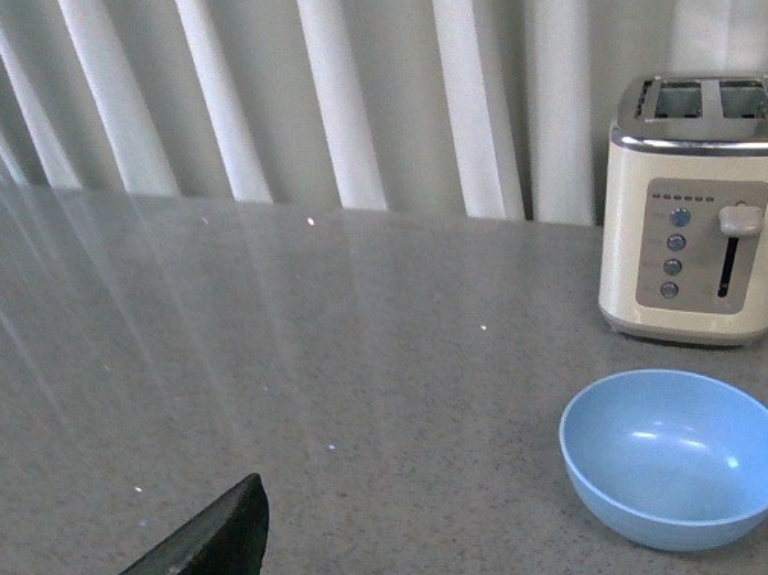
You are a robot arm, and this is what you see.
how far forward must the claw go to be level with the blue bowl at [679, 460]
Measure in meters. No need to be exact. Leave out the unit. Answer: 0.25
gripper to the blue bowl at [679, 460]: go left or go right? Answer: right
